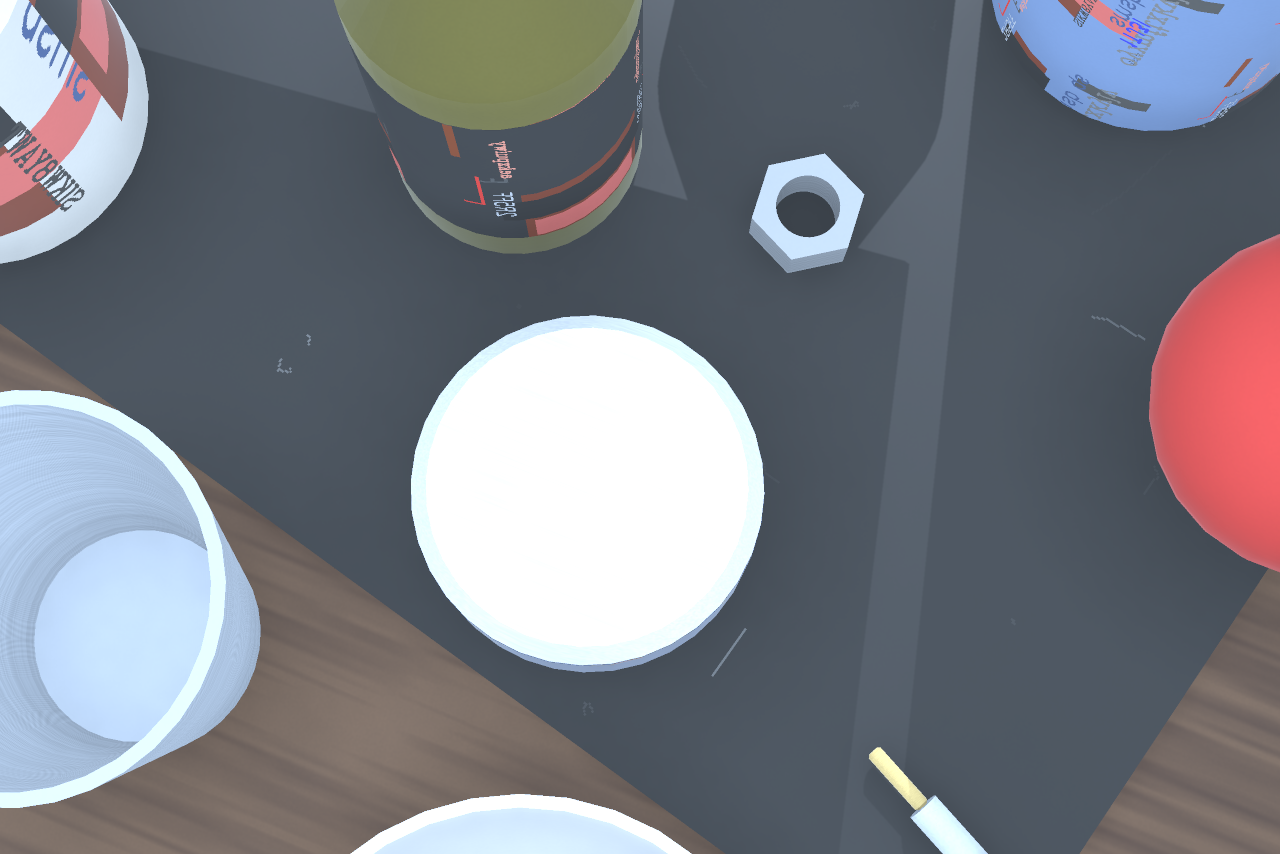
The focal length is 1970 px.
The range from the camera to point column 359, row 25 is 15.9 inches.
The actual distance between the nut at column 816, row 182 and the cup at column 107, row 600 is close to 8.3 inches.
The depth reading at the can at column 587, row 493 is 18.5 inches.
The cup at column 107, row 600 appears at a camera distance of 19.6 inches.
